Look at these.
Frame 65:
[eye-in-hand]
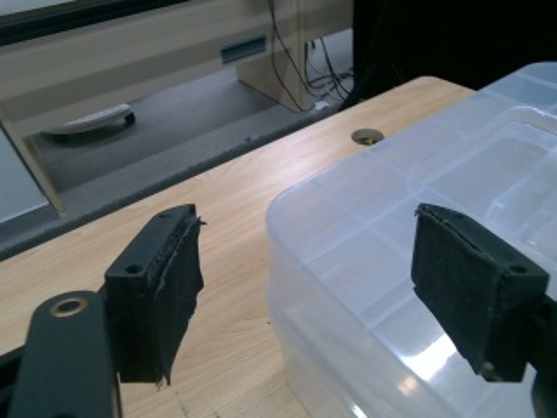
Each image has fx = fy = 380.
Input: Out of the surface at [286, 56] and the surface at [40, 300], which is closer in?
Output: The surface at [40, 300] is closer.
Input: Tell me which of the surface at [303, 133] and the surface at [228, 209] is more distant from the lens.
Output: The surface at [303, 133] is deeper.
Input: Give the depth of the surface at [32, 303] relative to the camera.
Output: Approximately 0.383 metres.
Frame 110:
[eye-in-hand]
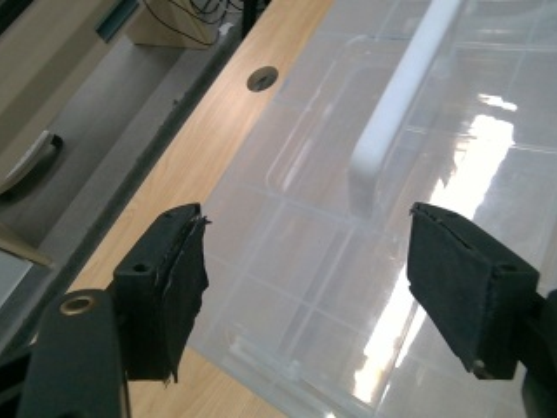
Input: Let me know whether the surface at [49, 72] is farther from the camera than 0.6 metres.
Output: Yes
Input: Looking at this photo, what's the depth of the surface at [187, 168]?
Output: 0.512 metres or so.
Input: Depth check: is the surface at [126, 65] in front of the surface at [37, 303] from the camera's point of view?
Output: No
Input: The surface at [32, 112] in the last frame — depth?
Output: I'd say 1.235 metres.
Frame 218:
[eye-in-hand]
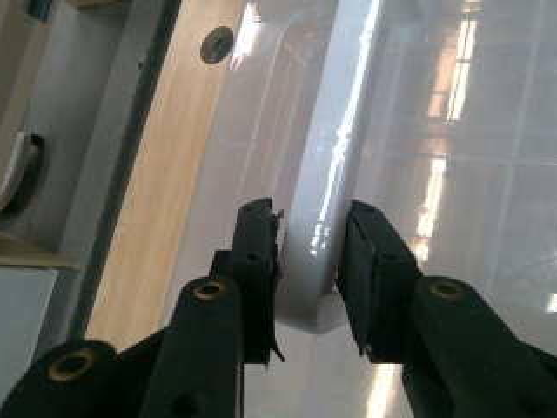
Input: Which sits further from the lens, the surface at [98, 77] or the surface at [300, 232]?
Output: The surface at [98, 77].
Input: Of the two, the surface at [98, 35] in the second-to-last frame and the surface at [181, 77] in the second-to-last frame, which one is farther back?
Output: The surface at [181, 77] in the second-to-last frame, by depth.
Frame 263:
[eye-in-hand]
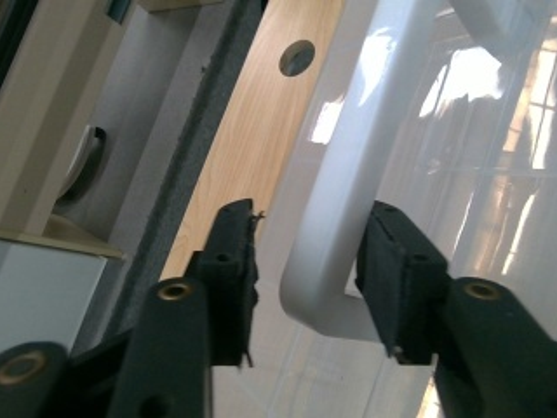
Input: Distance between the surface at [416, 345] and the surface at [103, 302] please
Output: Roughly 1.580 metres.
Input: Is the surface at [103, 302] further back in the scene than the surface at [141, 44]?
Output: No
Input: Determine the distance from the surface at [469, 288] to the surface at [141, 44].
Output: Around 2.077 metres, point to point.
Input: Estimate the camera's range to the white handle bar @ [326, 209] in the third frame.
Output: 0.095 metres, roughly.
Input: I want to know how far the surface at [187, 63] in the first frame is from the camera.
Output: Its depth is about 1.432 metres.
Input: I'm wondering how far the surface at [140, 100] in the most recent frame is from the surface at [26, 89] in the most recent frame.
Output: Straight line: 0.626 metres.
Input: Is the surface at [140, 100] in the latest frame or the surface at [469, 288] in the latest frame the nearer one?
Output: The surface at [469, 288] in the latest frame, by the look of it.
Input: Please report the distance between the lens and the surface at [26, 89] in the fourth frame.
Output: Roughly 1.124 metres.
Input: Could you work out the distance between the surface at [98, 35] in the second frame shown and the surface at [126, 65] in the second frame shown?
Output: Just about 0.597 metres.
